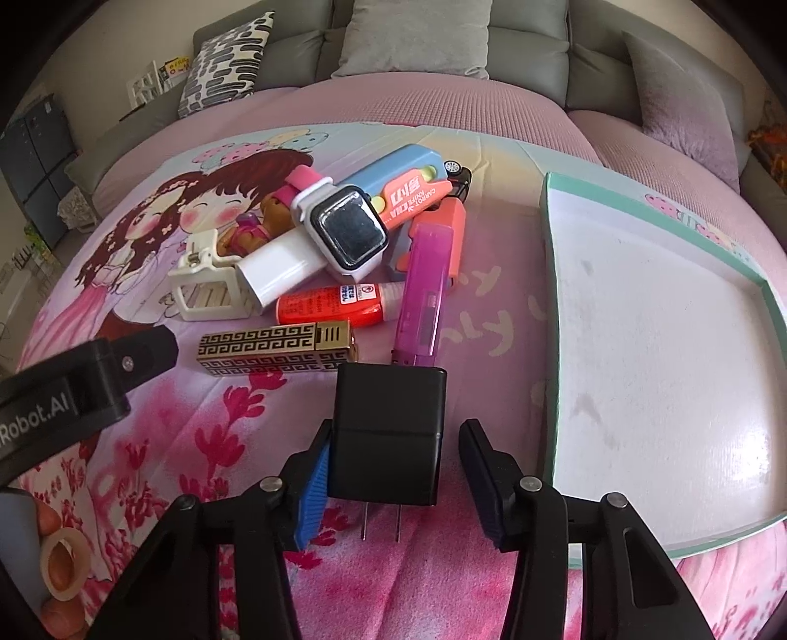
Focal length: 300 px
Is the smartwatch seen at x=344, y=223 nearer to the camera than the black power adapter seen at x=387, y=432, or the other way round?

the black power adapter

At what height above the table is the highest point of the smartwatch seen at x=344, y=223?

58 millimeters

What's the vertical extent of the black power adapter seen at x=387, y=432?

28 millimeters

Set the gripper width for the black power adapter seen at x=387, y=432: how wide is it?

39 millimeters

